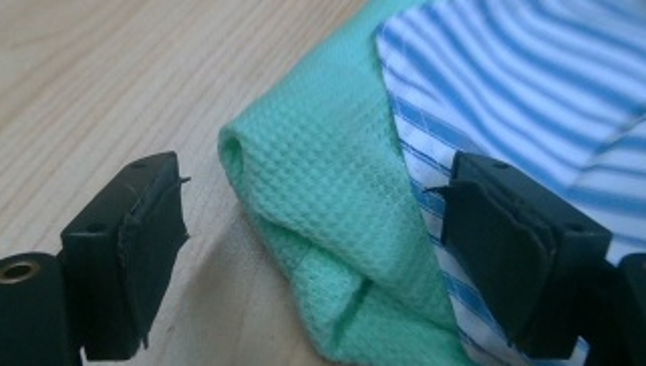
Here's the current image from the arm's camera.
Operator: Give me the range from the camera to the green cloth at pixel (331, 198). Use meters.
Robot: About 0.089 m.
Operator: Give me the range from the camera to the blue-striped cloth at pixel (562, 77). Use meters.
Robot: About 0.118 m.
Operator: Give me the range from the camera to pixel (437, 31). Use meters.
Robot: About 0.114 m.
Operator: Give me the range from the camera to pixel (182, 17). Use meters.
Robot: About 0.149 m.
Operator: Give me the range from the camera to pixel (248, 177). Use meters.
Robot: About 0.091 m.
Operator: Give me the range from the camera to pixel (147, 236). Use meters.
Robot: About 0.075 m.
